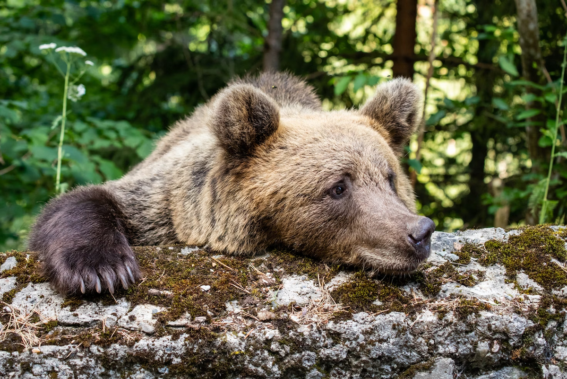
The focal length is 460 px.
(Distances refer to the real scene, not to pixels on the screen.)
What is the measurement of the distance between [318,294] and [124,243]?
1665 millimetres

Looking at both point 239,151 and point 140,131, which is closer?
point 239,151

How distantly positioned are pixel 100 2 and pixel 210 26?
2.32 meters

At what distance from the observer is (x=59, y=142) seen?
575 centimetres

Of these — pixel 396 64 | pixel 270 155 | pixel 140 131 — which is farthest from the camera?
pixel 396 64

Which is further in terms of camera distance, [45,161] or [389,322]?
[45,161]

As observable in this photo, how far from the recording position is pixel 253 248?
3.86 meters

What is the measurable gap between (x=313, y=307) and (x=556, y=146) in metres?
4.89

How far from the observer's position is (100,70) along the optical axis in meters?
15.2

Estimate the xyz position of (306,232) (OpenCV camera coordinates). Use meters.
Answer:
(0.19, 0.35, 3.77)

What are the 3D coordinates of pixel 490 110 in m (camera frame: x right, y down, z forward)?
(4.50, -1.70, 9.99)

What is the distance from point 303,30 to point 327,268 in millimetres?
8549

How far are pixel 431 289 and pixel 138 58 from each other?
875 centimetres

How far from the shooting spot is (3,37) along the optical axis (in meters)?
7.14

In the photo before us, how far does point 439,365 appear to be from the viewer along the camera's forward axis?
282cm

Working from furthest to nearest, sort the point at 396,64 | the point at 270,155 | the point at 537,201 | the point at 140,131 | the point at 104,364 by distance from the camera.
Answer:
the point at 396,64, the point at 140,131, the point at 537,201, the point at 270,155, the point at 104,364

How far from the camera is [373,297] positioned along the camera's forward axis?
3.15 m

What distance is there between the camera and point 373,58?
913cm

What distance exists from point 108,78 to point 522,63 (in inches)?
504

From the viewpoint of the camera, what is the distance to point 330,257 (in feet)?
12.2

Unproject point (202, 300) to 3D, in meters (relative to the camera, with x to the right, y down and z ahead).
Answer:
(-0.54, 0.74, 3.10)

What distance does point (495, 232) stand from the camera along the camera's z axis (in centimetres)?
380

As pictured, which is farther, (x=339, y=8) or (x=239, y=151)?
(x=339, y=8)
